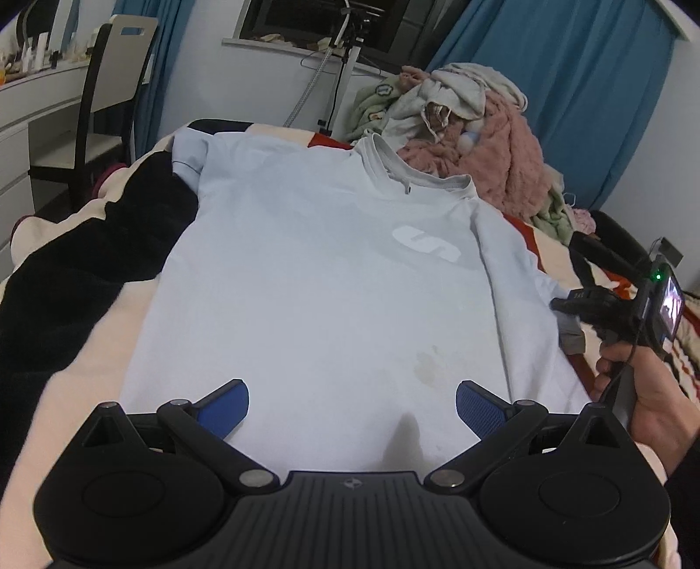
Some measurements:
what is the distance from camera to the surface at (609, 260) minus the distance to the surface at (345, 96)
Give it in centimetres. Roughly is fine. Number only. -19
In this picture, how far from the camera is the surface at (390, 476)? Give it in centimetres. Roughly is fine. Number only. 6
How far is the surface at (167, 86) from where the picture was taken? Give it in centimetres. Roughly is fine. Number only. 122
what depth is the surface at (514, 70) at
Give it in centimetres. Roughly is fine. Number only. 119
